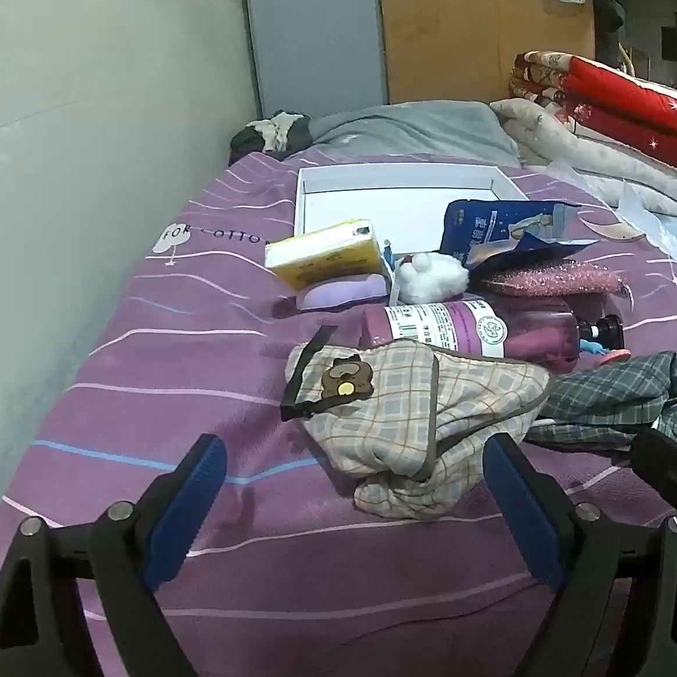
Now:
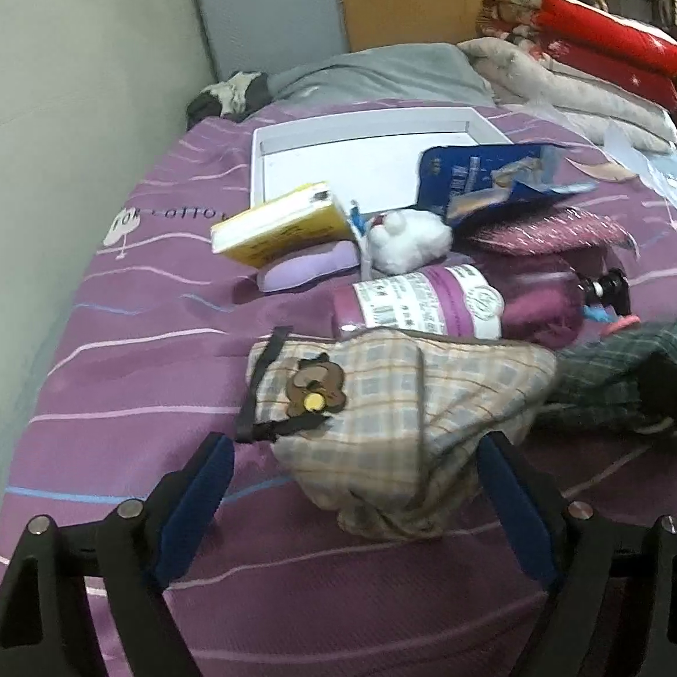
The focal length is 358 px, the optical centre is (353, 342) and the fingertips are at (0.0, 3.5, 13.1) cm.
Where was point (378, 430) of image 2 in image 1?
[398, 411]
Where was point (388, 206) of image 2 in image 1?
[415, 249]
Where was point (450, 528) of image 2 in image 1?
[452, 513]
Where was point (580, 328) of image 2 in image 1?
[575, 360]
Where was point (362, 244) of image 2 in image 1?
[391, 278]
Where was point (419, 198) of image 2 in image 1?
[442, 244]
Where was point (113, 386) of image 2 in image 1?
[159, 368]
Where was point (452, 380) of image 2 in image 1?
[461, 380]
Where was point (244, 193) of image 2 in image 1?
[287, 225]
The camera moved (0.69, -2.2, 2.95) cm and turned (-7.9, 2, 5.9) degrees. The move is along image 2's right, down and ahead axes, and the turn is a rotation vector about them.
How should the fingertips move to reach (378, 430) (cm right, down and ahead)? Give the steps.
Same point in image 1: (398, 411)
Lens distortion: small
Without the rotation = (398, 411) rotated by (7.9, -2, -5.9) degrees = (389, 357)
Parallax in y = 357 - 430 = -73 px
Pixels from centre = 357 - 342 = 15 px
Depth = (focal length * move down - pixels from centre * move ahead) / parallax = (358 * (-2.2) - 15 * 2.95) / (-73) = (-787.6 - 44.25) / (-73) = -831.85 / (-73) = 11.4 cm
Right of the camera = (x - centre x) * depth / focal length = (378 - 353) * 11.4 / 358 = 0.8 cm
Down from the camera = (y - centre y) * depth / focal length = (430 - 342) * 11.4 / 358 = 2.8 cm
From the fingertips = (right, down, depth) - fingertips = (0.8, 2.8, 11.4) - (0.0, 3.5, 13.1) = (0.8, -0.7, -1.7) cm
If I closed now, would that point be between the fingertips? maybe
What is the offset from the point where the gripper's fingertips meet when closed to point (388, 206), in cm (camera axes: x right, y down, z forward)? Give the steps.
Same point in image 1: (415, 249)
Lens distortion: too large to triangulate
Depth by eye: about 28.0 cm
Right of the camera: about 2.9 cm
Down from the camera: about -11.3 cm
From the fingertips = (right, down, depth) - fingertips = (2.9, -11.3, 28.0) - (0.0, 3.5, 13.1) = (2.9, -14.8, 14.9) cm
If I closed now, would that point be between the fingertips? no
